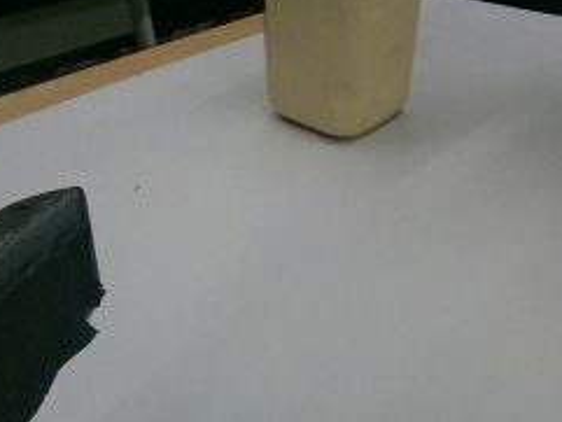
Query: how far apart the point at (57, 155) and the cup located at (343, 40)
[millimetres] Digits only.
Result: 199
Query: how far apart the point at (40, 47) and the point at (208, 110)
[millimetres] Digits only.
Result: 1486
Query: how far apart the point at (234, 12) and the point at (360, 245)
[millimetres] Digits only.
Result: 1988
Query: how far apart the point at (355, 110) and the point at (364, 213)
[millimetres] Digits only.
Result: 80
